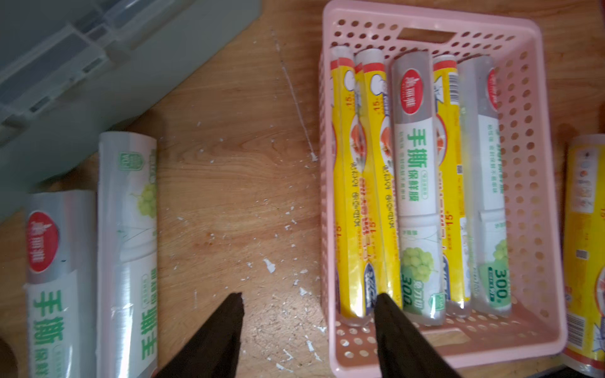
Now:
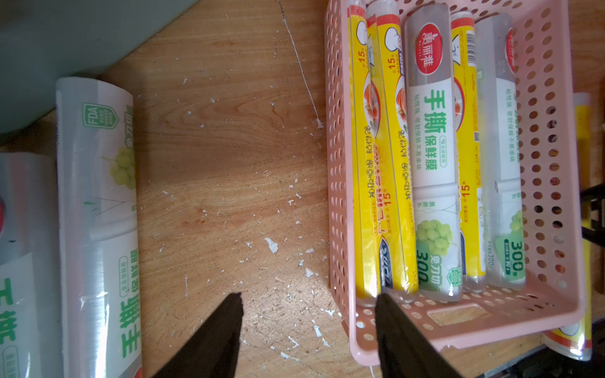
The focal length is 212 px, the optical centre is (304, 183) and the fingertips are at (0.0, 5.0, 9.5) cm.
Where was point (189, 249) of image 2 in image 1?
[199, 267]
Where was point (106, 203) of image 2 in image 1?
[133, 231]
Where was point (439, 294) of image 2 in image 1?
[422, 317]
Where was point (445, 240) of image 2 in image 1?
[427, 267]
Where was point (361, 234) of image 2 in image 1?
[347, 260]
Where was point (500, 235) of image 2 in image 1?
[484, 262]
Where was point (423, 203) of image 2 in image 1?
[407, 231]
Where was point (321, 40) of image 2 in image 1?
[316, 84]
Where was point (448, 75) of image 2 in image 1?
[429, 115]
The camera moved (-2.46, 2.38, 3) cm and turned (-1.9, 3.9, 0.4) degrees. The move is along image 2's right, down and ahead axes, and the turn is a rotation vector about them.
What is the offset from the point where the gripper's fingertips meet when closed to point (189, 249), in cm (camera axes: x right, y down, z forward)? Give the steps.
Same point in image 1: (199, 267)
Lens distortion: small, but non-square pixels can throw off triangulation
Depth ~ 22.0 cm
Right of the camera ~ -12.0 cm
Down from the camera ~ 6.4 cm
Offset = (right, down, depth) - fingertips = (-12.0, 6.4, 22.0) - (0.0, 5.0, 9.5) = (-12.0, 1.4, 12.5) cm
Would the fingertips close on that exact spot? no
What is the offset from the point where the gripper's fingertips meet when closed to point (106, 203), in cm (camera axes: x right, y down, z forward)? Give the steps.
Same point in image 1: (133, 231)
Lens distortion: small, but non-square pixels can throw off triangulation
Depth ~ 17.1 cm
Right of the camera ~ -16.1 cm
Down from the camera ~ 1.5 cm
Offset = (right, down, depth) - fingertips = (-16.1, 1.5, 17.1) - (0.0, 5.0, 9.5) = (-16.1, -3.5, 7.6) cm
Would the fingertips close on that exact spot? no
